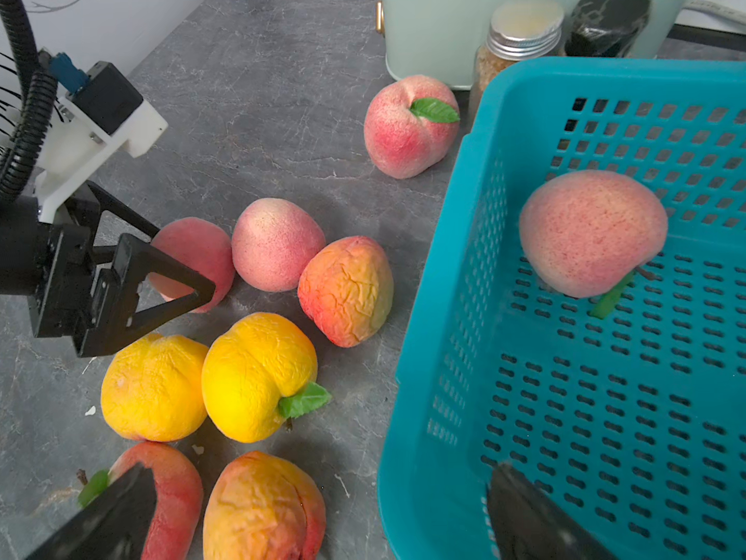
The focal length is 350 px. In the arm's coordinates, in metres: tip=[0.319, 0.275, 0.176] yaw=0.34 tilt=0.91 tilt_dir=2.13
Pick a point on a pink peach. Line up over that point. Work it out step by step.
Pink peach: pixel (593, 220)
Going straight down, the gripper lands at: (388, 425)
Offset right in the image ≈ 0.130 m
Offset up in the image ≈ 0.103 m
Image right, in the arm's axes = (cos(yaw), sin(yaw)) = (cos(0.34), sin(0.34)) = (0.943, 0.333)
Image up, in the arm's axes = (-sin(yaw), cos(yaw)) = (-0.333, 0.943)
Move = offset right × image right + offset up × image up = 0.130 × (0.943, 0.333) + 0.103 × (-0.333, 0.943) = (0.088, 0.140) m
New position = tip + move = (0.319, 0.275) + (0.088, 0.140) = (0.407, 0.415) m
Distance to move = √(0.088² + 0.140²) = 0.165 m
Lined up already (within 0.02 m)? 0.165 ≥ 0.02, so no
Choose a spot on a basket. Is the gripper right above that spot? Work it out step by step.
Basket: pixel (659, 413)
Going straight down, the gripper lands at: (388, 425)
Offset right in the image ≈ 0.161 m
Offset up in the image ≈ 0.009 m
Image right, in the arm's axes = (cos(yaw), sin(yaw)) = (cos(0.34), sin(0.34)) = (0.943, 0.333)
Image up, in the arm's axes = (-sin(yaw), cos(yaw)) = (-0.333, 0.943)
Move = offset right × image right + offset up × image up = 0.161 × (0.943, 0.333) + 0.009 × (-0.333, 0.943) = (0.149, 0.062) m
New position = tip + move = (0.319, 0.275) + (0.149, 0.062) = (0.468, 0.337) m
Distance to move = √(0.149² + 0.062²) = 0.161 m
Lined up (within 0.02 m)? 0.161 ≥ 0.02, so no
